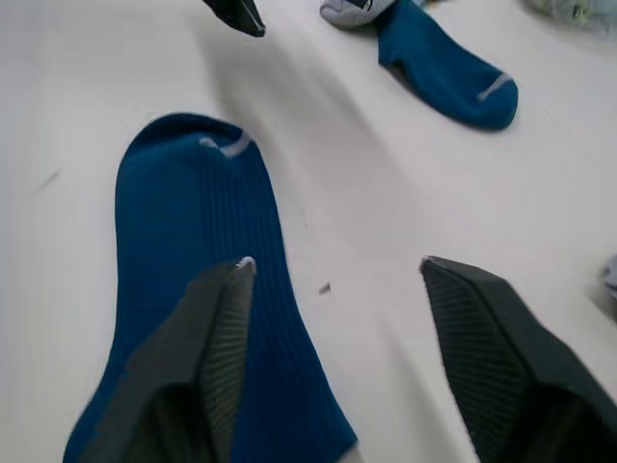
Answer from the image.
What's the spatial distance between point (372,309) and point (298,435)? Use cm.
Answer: 6.2 centimetres
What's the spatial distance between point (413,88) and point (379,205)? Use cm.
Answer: 12.7 centimetres
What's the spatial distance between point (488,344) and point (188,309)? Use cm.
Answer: 5.6 centimetres
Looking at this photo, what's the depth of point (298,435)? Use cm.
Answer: 13.3 centimetres
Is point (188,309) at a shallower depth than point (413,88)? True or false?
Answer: true
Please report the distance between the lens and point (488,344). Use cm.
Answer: 6.8 centimetres
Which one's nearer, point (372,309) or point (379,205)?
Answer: point (372,309)
